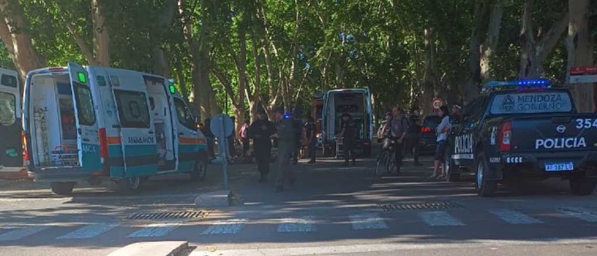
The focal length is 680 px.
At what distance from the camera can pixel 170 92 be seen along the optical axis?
16.5m

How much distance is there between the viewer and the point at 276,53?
4169cm

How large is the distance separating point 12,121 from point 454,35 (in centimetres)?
2231

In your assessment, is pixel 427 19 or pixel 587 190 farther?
pixel 427 19

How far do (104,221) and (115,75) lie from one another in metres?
4.20

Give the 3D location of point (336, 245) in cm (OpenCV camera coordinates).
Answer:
(47, 146, 848)

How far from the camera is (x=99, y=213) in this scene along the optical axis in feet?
40.3

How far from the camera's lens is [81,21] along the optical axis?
2044cm

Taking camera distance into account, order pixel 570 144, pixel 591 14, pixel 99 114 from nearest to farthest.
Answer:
pixel 570 144
pixel 99 114
pixel 591 14

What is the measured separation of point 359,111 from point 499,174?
1577 cm

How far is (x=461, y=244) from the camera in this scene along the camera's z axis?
8305mm

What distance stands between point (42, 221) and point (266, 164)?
6339mm

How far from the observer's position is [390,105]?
63562mm

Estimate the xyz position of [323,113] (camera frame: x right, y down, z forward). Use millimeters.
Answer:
(979, -551, 26406)

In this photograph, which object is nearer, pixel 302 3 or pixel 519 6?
pixel 519 6

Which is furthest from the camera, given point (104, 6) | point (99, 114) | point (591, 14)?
point (591, 14)

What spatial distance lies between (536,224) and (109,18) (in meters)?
12.1

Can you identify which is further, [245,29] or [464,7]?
[464,7]

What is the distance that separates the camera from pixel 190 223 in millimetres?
10930

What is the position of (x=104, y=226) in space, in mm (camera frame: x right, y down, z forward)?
(-3017, 1538, 10648)

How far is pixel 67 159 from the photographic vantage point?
14.5 metres

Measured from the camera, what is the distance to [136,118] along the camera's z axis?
49.1ft

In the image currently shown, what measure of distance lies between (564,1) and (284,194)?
47.1 ft
